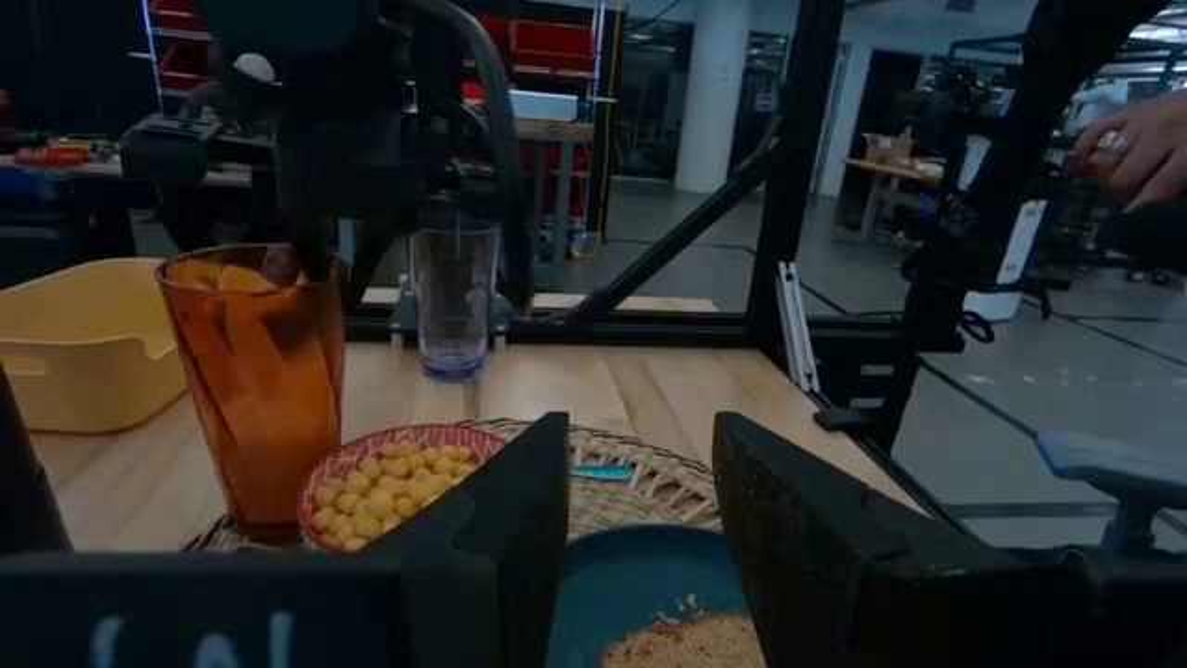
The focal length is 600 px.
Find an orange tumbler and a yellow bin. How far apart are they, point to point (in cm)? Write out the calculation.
Orange tumbler: pixel (256, 318), depth ≈ 29.6 cm
Yellow bin: pixel (88, 349), depth ≈ 40.2 cm
Difference in the image plane ≈ 17.7 cm
Depth difference = 40.2 - 29.6 = 10.6 cm
Straight-line distance = √(difference in the image plane² + depth difference²) = √(17.7² + 10.6²) = 20.6 cm
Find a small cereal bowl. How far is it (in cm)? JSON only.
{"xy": [394, 470], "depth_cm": 33.5}
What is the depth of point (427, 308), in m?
0.544
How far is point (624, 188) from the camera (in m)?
5.147
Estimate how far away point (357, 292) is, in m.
0.351
